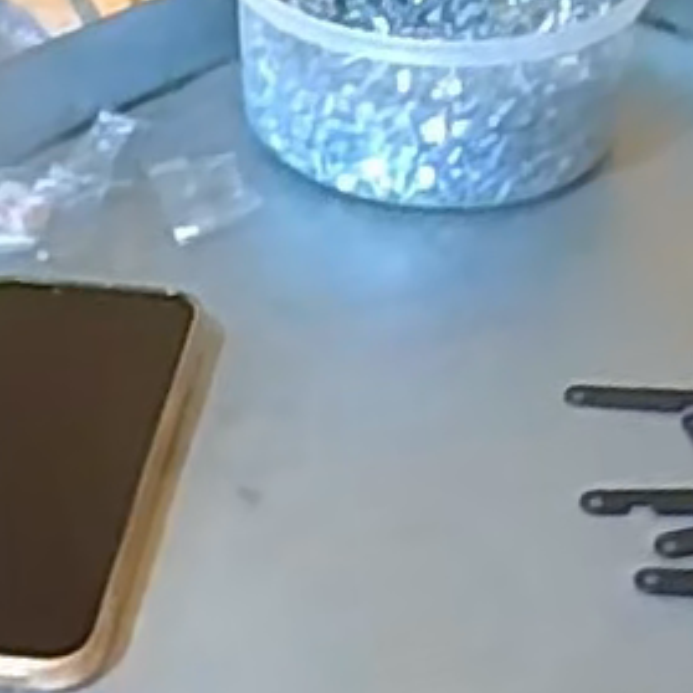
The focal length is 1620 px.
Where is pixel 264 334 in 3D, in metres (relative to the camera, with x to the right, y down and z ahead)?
(-0.025, -0.004, 0.502)

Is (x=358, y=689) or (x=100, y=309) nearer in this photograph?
(x=358, y=689)

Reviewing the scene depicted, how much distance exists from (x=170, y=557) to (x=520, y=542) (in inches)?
3.61

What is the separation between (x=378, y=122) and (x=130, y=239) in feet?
0.299

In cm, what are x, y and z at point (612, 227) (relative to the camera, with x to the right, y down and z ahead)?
(9.2, -4.1, 56.0)

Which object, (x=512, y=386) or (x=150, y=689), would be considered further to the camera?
(x=512, y=386)

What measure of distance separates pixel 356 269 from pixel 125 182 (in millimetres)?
86

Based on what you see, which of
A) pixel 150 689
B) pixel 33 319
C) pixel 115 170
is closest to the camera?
pixel 150 689

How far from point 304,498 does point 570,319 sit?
11.8 cm

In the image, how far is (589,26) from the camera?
55.9cm

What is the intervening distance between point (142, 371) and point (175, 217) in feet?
0.311

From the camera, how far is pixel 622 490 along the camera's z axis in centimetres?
44.4

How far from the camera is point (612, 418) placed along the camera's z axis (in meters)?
0.469

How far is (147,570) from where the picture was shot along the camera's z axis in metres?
0.416

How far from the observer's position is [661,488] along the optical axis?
44.4cm

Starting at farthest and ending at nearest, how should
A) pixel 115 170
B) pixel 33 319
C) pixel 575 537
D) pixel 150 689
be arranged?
pixel 115 170, pixel 33 319, pixel 575 537, pixel 150 689

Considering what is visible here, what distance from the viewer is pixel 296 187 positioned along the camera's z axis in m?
0.568

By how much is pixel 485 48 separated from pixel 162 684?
0.264 meters

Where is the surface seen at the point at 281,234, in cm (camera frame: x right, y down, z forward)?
(-2.2, -3.8, 55.3)

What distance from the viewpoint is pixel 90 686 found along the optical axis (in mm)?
388

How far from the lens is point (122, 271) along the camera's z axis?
1.725 feet

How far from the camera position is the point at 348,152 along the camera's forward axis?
0.550 meters

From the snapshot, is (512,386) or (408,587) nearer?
(408,587)
